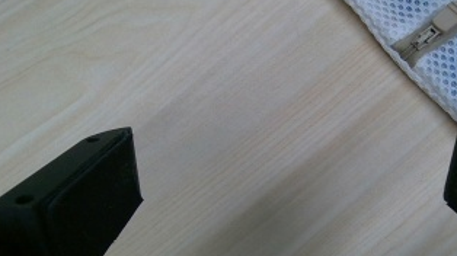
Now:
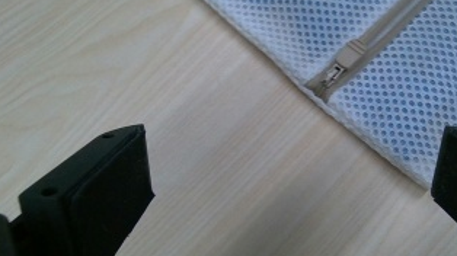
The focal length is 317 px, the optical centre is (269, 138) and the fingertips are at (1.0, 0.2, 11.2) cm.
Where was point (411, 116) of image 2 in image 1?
out of view
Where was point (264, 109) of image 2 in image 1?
[344, 66]
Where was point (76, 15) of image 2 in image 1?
out of view
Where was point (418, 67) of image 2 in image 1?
out of view
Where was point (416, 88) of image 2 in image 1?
out of view
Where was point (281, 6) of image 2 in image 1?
out of view
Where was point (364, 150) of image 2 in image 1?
[444, 120]
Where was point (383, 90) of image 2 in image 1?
out of view
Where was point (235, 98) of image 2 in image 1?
[314, 50]
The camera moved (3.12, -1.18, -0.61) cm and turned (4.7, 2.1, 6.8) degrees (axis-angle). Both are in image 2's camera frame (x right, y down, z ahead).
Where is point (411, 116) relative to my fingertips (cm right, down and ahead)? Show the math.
Same point in image 1: out of view, so can't triangulate
Estimated depth ~ 16.4 cm
Right of the camera = (x - centre x) * depth / focal length = (411 - 269) * 16.4 / 317 = 7.3 cm
Down from the camera = (y - centre y) * depth / focal length = (116 - 138) * 16.4 / 317 = -1.1 cm
Offset = (right, down, depth) - fingertips = (7.3, -1.1, 16.4) - (1.0, 0.2, 11.2) = (6.3, -1.3, 5.2) cm
Would the fingertips close on that exact spot? no
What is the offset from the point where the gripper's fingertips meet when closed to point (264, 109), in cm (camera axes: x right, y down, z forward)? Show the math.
Same point in image 1: (344, 66)
Lens distortion: small
Corrected for the turn = (344, 66) rotated by (-4.7, -2.1, -6.8) degrees = (323, 86)
Parallax in x = 323 - 264 = 59 px
Pixels from centre = 323 - 269 = 54 px
Depth = (focal length * move right - pixels from centre * move ahead) / parallax = (317 * 3.12 - 54 * (-0.61)) / 59 = (989.04 - (-32.94)) / 59 = 1021.98 / 59 = 17.3 cm
Right of the camera = (x - centre x) * depth / focal length = (264 - 269) * 17.3 / 317 = -0.3 cm
Down from the camera = (y - centre y) * depth / focal length = (109 - 138) * 17.3 / 317 = -1.6 cm
Offset = (right, down, depth) - fingertips = (-0.3, -1.6, 17.3) - (1.0, 0.2, 11.2) = (-1.3, -1.8, 6.1) cm
Would the fingertips close on that exact spot? no
